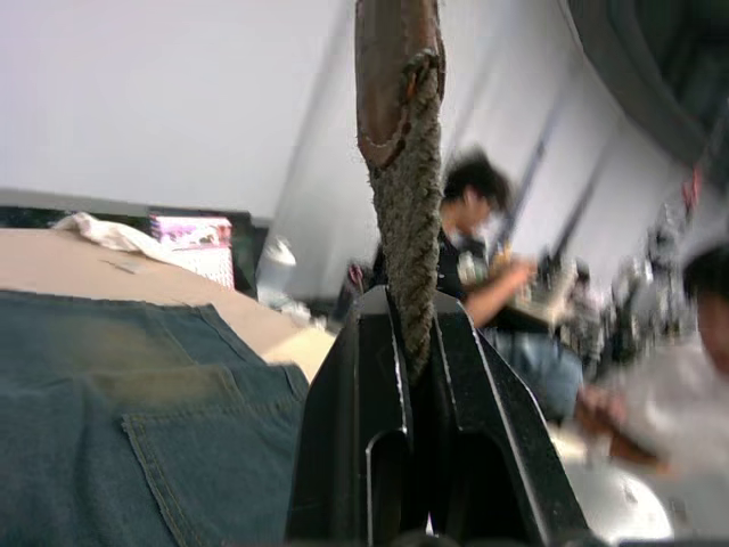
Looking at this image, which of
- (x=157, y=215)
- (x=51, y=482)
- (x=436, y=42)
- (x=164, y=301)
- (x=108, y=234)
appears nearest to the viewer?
(x=436, y=42)

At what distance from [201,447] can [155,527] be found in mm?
74

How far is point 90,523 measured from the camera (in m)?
0.224

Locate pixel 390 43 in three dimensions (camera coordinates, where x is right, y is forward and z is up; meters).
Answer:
(0.004, 0.075, 0.039)

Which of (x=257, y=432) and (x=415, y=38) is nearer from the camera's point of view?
(x=415, y=38)

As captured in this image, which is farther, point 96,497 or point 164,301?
point 164,301

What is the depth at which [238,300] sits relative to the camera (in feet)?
2.248

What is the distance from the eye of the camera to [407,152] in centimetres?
7.1

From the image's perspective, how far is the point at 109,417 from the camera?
30.1 cm

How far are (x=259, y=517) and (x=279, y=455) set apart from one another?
0.065m

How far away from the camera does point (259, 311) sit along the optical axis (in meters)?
0.670

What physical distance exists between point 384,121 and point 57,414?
0.310m

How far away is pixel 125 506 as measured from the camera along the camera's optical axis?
0.243 metres

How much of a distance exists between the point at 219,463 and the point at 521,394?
0.963 ft

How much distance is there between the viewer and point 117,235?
671 mm

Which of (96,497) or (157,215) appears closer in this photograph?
(96,497)

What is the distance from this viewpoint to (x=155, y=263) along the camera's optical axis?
2.273 feet

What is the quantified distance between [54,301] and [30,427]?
9.01 inches

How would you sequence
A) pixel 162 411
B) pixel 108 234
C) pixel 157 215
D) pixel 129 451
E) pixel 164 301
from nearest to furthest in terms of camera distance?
pixel 129 451
pixel 162 411
pixel 164 301
pixel 108 234
pixel 157 215

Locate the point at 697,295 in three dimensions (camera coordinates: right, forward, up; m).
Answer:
(0.710, 0.936, -0.049)

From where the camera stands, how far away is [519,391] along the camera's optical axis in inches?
2.52

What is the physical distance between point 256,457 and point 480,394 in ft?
1.008

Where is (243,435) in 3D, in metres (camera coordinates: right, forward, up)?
(-0.093, 0.342, -0.125)
